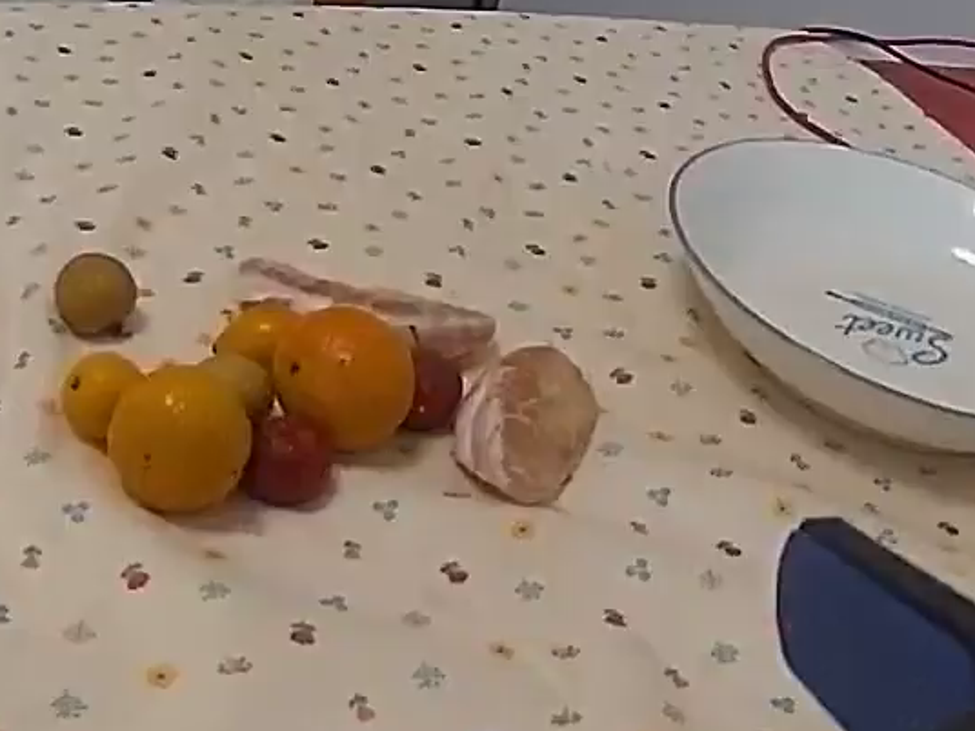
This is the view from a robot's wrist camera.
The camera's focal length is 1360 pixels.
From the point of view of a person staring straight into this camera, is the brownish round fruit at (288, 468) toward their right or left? Right
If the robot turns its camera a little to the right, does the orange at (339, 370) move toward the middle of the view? No
